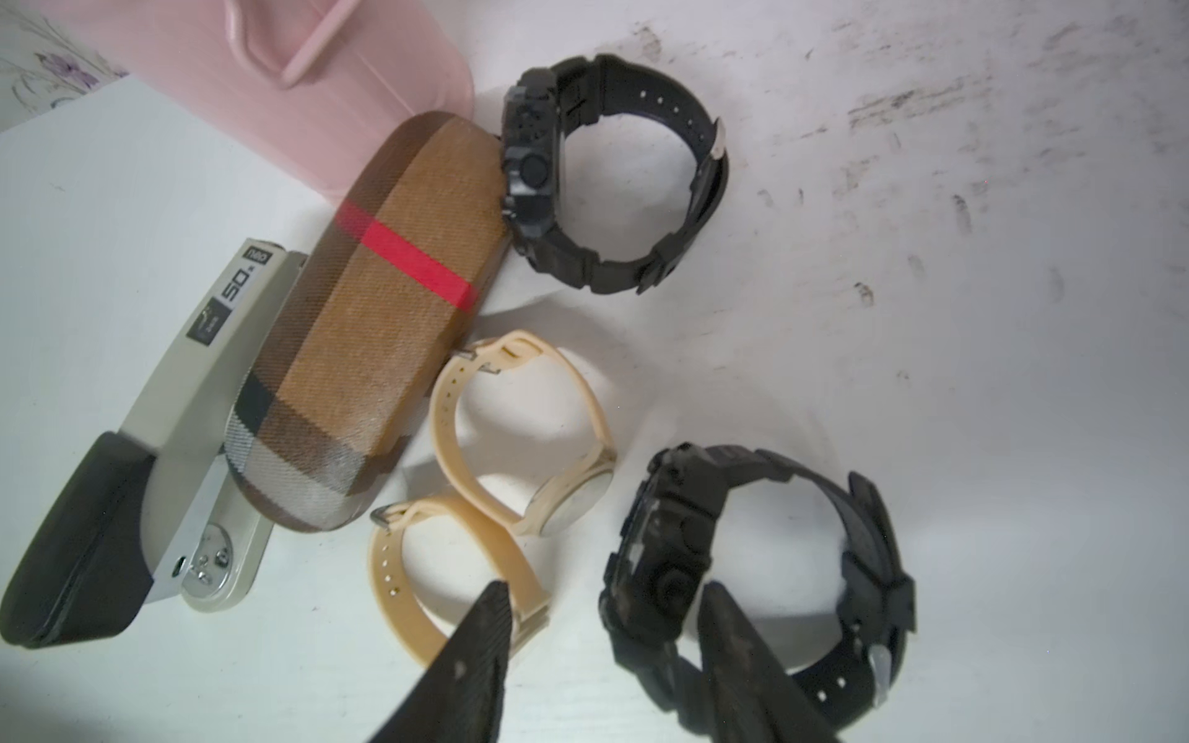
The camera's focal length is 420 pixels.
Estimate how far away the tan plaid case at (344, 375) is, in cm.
14.8
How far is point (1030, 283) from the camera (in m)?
0.133
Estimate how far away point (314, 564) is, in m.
0.179
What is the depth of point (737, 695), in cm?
7.0
